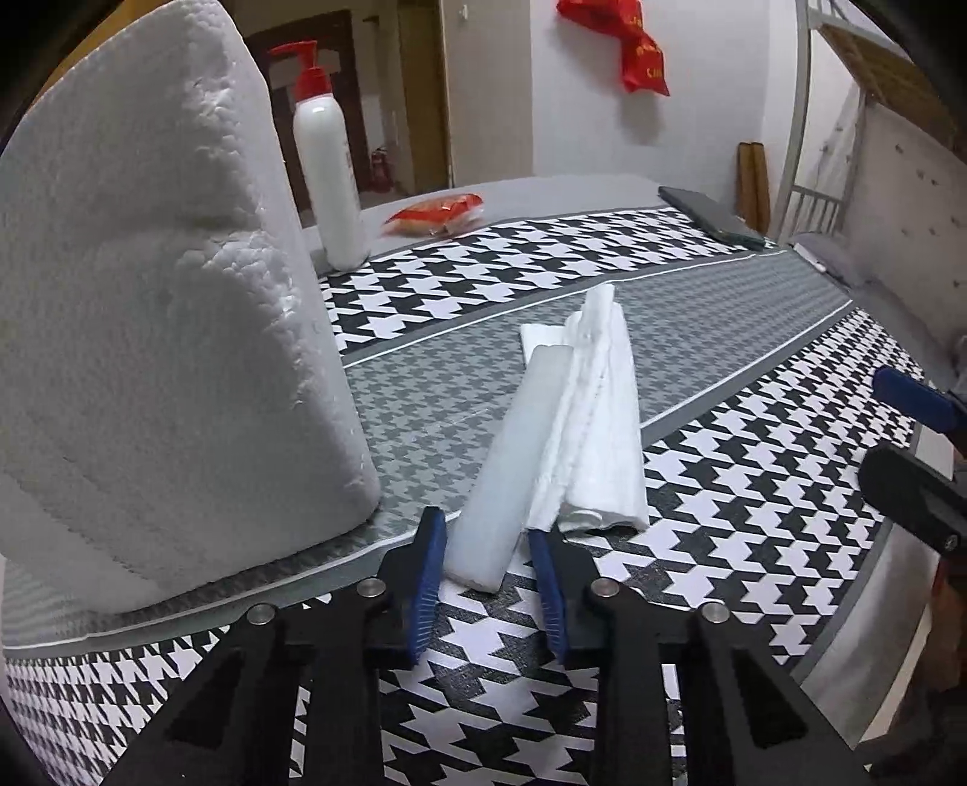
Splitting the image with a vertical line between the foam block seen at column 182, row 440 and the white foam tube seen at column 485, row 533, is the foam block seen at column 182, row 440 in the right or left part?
Left.

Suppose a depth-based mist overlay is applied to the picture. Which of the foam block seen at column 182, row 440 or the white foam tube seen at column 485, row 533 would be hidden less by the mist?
The foam block.

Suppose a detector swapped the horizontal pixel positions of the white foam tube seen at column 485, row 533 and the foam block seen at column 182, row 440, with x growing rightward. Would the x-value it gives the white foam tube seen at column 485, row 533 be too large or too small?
Too small.

